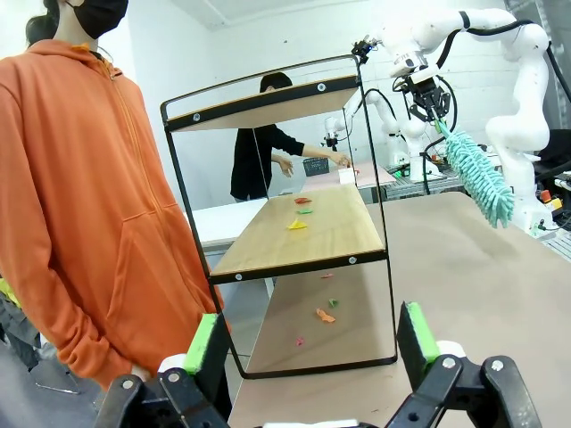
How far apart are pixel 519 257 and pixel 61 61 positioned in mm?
928

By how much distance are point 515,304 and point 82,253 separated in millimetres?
685

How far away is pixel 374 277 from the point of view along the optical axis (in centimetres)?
60.3

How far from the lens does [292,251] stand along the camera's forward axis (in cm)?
37.8

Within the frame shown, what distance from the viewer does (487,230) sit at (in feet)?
2.229

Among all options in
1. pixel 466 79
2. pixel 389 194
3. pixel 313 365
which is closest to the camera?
pixel 313 365

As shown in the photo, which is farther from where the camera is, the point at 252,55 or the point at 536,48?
the point at 252,55

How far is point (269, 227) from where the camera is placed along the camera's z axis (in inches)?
19.37

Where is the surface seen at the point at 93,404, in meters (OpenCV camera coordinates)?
(-1.033, 0.993, 1.304)

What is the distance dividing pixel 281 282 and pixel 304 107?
0.415 m

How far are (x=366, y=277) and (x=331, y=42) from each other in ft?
11.197

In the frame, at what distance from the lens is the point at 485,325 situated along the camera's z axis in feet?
1.249

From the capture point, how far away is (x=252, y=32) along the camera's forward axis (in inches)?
129.75

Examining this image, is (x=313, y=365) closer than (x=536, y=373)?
No

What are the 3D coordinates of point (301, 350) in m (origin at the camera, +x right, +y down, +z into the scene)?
(0.022, 0.190, 0.440)

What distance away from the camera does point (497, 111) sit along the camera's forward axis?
3250mm

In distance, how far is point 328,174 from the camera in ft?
7.767

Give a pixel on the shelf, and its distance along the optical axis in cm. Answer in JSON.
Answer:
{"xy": [303, 234], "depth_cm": 43.3}
